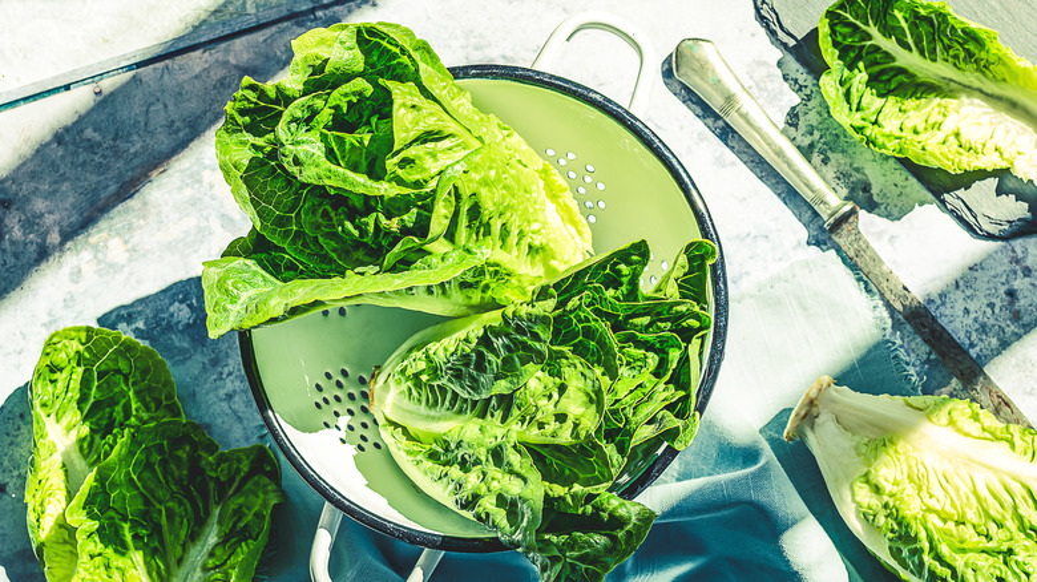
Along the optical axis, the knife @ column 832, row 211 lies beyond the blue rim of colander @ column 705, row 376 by ninety-one millimetres.
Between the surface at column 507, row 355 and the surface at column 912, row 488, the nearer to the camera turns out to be the surface at column 507, row 355.
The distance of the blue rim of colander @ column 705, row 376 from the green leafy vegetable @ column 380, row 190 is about one hundred fifty-six millimetres.
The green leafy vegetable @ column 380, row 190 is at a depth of four hundred fifty-five millimetres.
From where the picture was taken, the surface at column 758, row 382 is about five hundred ninety-two millimetres away.
